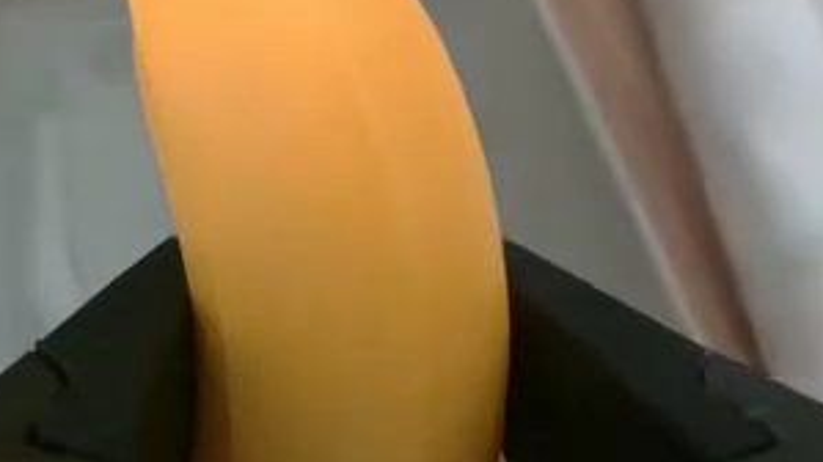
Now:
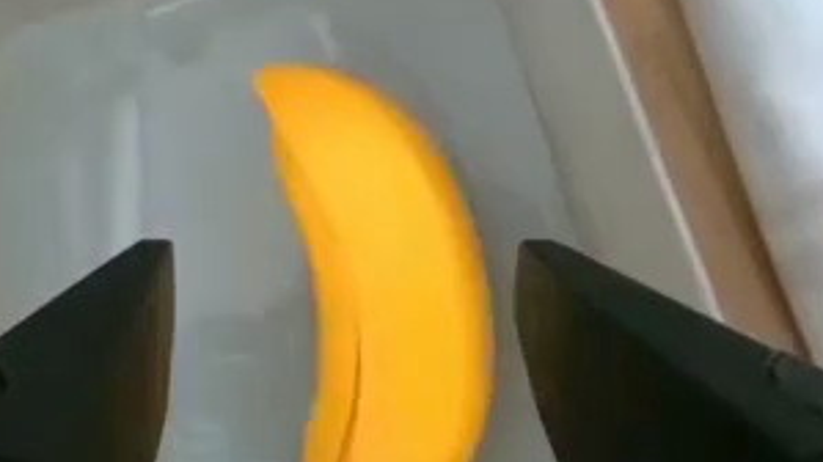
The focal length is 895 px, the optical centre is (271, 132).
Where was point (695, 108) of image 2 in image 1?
[668, 161]
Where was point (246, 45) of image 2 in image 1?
hidden
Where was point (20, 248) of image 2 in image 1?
out of view
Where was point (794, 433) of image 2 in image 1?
on the gripper
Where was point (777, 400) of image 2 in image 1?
on the gripper
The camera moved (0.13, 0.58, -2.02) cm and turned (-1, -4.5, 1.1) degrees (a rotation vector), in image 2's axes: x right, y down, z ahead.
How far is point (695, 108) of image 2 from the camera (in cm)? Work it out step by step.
Same point in image 1: (668, 161)
Lens distortion: small
Corrected for the turn = (668, 161) rotated by (1, 4.5, -1.1) degrees = (756, 138)
Disparity in x = 756 - 695 = 61 px
Pixels from centre = 756 - 271 = 485 px
Depth = (focal length * move right - pixels from centre * move ahead) / disparity = (895 * 0.13 - 485 * (-2.02)) / 61 = (116.35 - (-979.7)) / 61 = 1096.05 / 61 = 18.0 cm
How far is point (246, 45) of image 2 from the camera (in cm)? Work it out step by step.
Same point in image 1: hidden, so can't triangulate
Depth ~ 20.1 cm
